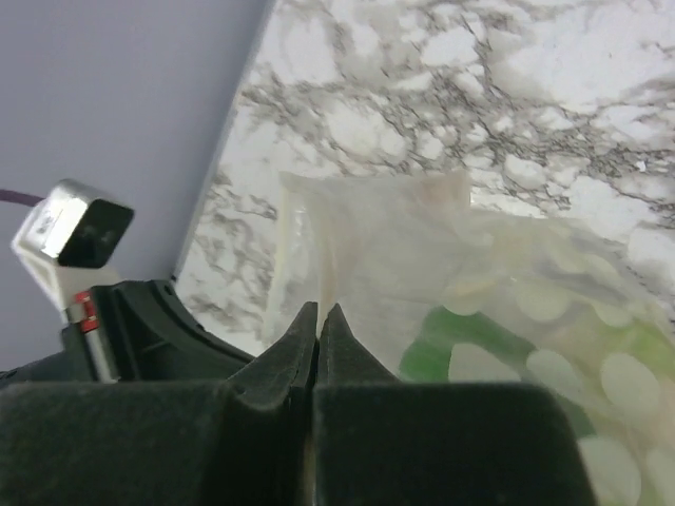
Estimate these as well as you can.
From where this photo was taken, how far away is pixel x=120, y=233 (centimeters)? 25.4 centimeters
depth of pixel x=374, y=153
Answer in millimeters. 441 millimeters
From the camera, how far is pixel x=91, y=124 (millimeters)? 488 millimeters
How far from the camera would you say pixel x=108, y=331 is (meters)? 0.206 meters
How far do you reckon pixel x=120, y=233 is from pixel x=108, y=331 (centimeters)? 7.3 centimeters
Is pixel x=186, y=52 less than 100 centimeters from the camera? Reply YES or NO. YES
